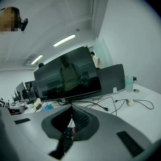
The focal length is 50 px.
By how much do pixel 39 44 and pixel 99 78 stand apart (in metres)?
3.400

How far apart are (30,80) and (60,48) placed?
11.505ft

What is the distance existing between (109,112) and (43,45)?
3.968 m

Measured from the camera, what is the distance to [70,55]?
326 mm

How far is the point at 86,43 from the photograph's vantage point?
244.5 cm

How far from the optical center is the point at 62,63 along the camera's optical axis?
335 millimetres

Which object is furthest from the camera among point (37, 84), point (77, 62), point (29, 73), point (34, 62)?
point (29, 73)

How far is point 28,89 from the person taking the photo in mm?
2391

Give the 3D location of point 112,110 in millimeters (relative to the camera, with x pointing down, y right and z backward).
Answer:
(181, 201, -243)

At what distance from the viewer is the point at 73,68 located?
0.329m

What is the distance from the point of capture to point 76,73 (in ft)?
1.076

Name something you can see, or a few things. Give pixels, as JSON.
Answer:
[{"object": "keyboard", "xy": [66, 136]}]

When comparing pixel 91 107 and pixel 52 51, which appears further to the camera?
pixel 52 51

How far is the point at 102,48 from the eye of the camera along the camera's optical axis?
1.917 metres

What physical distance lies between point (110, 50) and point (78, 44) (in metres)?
1.858

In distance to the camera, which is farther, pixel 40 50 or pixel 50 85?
pixel 40 50

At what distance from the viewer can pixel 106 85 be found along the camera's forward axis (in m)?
0.408

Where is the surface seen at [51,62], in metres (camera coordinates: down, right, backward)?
(-0.154, -0.245, -0.345)
